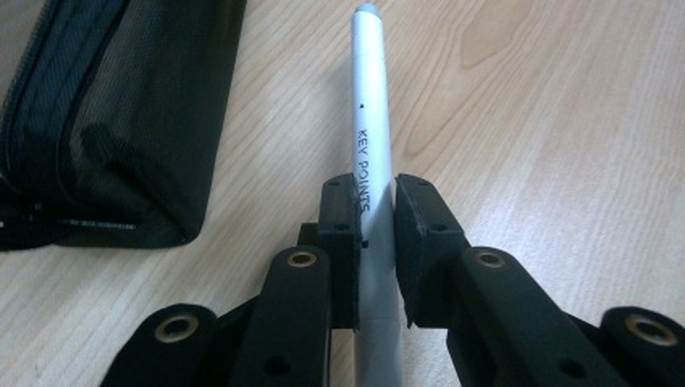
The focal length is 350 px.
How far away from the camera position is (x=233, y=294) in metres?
0.123

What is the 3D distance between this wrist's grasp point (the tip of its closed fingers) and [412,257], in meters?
0.033

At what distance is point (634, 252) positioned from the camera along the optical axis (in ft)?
0.438

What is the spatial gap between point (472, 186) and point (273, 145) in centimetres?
8.4

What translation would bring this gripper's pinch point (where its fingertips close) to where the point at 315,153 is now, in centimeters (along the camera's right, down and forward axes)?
(-2.1, -2.4, 3.4)

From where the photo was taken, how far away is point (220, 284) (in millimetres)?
124

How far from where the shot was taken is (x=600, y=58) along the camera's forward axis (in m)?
0.174

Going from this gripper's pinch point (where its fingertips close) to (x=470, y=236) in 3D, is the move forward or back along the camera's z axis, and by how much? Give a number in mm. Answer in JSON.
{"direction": "forward", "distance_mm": 21}

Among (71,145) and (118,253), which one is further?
(118,253)

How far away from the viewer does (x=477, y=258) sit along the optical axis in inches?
2.86

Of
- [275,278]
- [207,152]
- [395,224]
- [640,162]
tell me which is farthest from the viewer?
[640,162]

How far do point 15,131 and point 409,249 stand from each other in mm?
90

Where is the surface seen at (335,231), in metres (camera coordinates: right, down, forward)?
(-0.002, 0.008, 0.078)

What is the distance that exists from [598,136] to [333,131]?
11.8cm

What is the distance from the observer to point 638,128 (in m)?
0.158

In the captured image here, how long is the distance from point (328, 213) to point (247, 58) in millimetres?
116

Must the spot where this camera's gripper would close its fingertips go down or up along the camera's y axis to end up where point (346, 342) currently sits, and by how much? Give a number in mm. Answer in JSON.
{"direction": "down", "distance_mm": 39}

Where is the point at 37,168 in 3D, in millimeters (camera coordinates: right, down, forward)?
(-66, -6, 76)

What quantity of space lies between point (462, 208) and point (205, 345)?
0.111 metres

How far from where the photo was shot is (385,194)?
10.2cm

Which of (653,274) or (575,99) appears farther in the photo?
(575,99)

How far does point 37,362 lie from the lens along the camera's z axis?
0.370 feet

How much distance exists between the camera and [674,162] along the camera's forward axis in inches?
5.93

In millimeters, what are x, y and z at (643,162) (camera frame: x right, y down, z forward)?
(130, -14, 150)

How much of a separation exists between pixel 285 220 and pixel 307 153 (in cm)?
3.0

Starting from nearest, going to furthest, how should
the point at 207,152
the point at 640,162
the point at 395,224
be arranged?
the point at 395,224
the point at 207,152
the point at 640,162

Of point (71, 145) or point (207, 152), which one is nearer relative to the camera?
point (71, 145)
